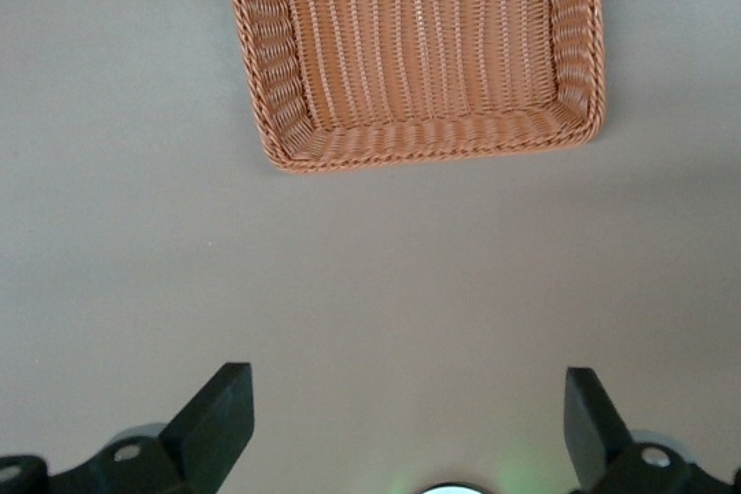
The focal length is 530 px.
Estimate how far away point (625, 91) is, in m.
0.57
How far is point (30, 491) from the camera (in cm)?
9.7
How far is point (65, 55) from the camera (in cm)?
58.6
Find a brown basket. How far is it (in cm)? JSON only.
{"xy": [419, 25], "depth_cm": 55.7}
